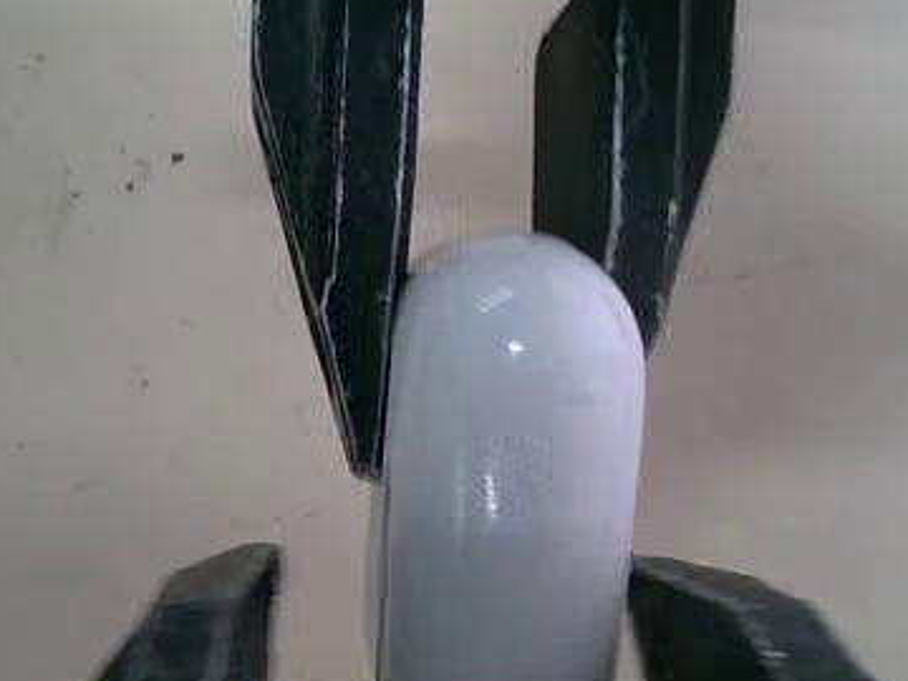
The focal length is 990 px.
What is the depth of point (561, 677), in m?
0.085
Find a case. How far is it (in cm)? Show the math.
Pixel: (508, 503)
Edges: (382, 505), (631, 522)
Span in pixels = sqrt((631 - 382)**2 + (522 - 505)**2) = 250 px
Actual span ~ 2.2 cm
Depth = focal length * actual span / span in pixels = 990 * 2.2 / 250 = 8.7 cm
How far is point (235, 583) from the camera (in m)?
0.083
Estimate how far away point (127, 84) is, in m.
0.169
